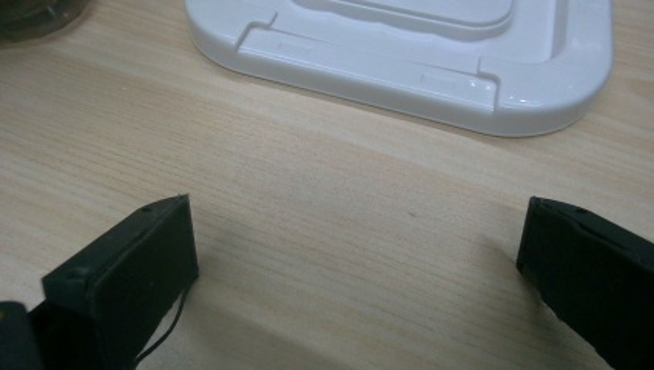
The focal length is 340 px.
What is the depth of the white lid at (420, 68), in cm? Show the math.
Actual span: about 13.7 cm
Opposite edges: (229, 68), (610, 68)
Apparent span = 610 - 229 = 381 px
Distance from the camera = focal length * actual span / apparent span = 340 * 13.7 / 381 = 12.2 cm
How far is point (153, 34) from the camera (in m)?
0.141
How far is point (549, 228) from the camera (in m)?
0.073
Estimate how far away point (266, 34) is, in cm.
12.6
